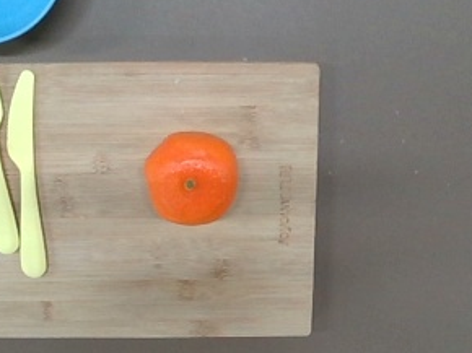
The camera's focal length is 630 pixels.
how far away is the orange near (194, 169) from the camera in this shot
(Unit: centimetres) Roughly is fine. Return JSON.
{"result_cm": 47}
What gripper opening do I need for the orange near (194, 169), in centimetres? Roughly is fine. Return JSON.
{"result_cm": 7}
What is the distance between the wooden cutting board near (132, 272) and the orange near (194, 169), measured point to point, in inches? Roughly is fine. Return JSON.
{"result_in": 5}
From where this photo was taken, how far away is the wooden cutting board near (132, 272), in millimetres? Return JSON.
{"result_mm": 541}
